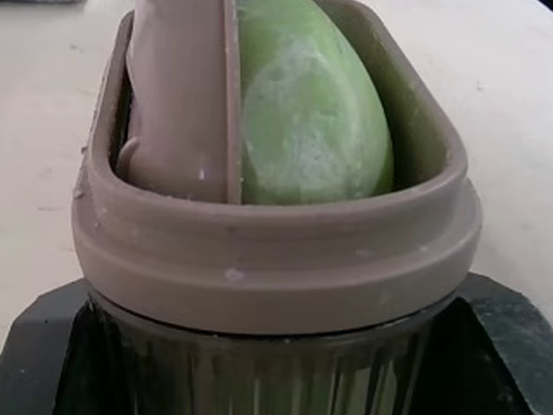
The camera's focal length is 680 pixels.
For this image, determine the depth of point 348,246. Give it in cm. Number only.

6.2

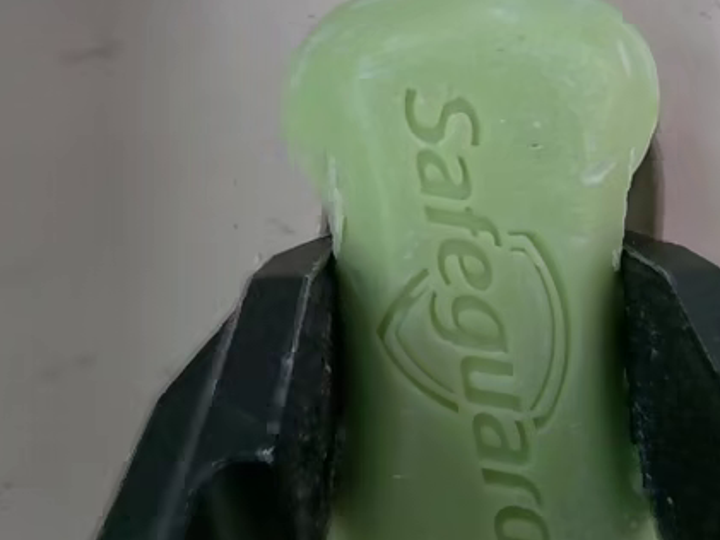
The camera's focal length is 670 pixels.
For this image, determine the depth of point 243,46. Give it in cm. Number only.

12.5

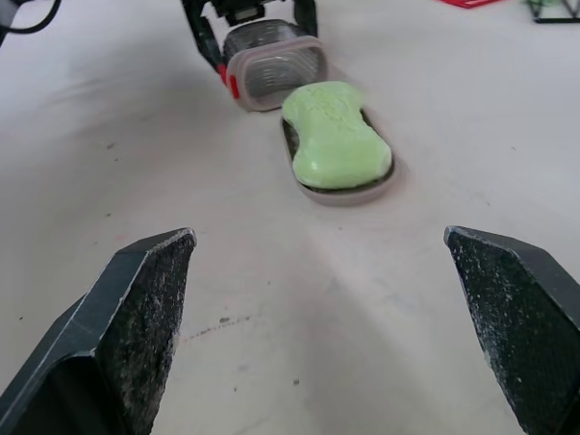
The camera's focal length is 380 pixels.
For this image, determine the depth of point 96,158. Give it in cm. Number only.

25.4

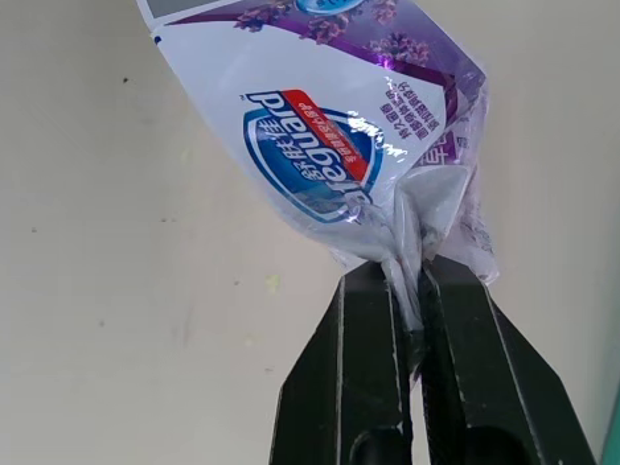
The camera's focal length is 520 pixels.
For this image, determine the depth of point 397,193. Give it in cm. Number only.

9.5

